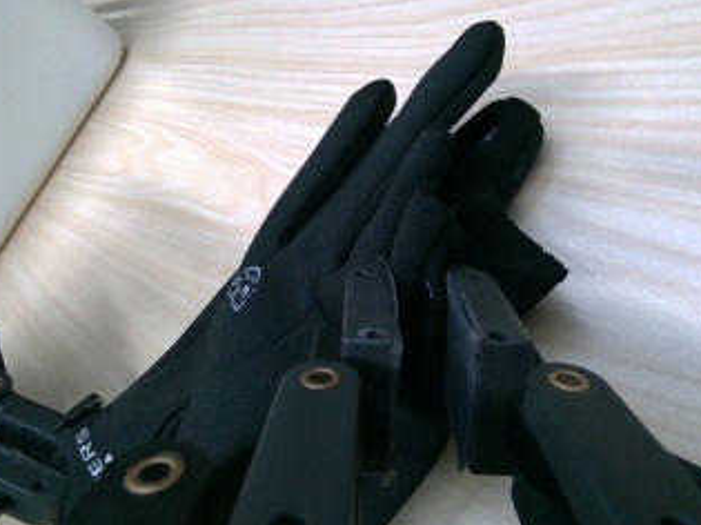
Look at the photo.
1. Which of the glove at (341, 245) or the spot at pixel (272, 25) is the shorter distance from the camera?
Pretty sure it's the glove at (341, 245).
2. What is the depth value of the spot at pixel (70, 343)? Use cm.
The depth is 25.4 centimetres.
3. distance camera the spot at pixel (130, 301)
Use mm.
Somewhere near 240 millimetres.
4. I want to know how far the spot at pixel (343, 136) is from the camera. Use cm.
14.3 centimetres or so.
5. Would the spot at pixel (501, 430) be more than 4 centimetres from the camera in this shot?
yes
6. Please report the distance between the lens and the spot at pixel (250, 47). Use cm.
Estimated at 28.2 centimetres.
